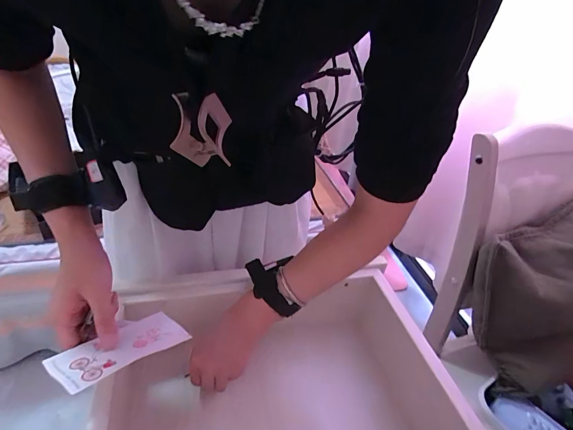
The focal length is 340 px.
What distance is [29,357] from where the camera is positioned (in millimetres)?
1042

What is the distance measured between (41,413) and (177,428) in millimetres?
789

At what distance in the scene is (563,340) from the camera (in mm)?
641

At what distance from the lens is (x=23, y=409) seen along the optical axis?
940 mm

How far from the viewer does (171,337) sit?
0.365 meters

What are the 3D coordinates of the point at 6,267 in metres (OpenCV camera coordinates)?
(-0.730, 0.137, 0.852)

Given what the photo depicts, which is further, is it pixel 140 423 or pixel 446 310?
pixel 446 310

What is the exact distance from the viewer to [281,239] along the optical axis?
1.832ft

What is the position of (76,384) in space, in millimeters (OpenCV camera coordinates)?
(-181, 146, 285)

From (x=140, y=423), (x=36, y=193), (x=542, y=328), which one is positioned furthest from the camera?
(x=542, y=328)

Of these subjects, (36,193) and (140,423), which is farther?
(140,423)

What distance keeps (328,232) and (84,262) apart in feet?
0.878

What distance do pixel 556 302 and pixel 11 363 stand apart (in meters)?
1.430

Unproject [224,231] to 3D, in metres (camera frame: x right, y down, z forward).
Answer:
(-0.100, 0.027, 0.535)

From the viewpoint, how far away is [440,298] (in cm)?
74.0

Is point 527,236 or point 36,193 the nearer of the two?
point 36,193

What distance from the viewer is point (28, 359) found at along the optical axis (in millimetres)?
1039

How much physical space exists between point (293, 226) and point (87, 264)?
306 mm

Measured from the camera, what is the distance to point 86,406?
95.9 cm

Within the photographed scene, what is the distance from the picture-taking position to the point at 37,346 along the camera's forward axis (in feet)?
3.513

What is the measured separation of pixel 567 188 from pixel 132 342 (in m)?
0.898

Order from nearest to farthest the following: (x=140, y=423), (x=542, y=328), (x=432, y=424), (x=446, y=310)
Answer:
(x=140, y=423), (x=432, y=424), (x=542, y=328), (x=446, y=310)

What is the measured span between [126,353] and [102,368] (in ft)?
0.097
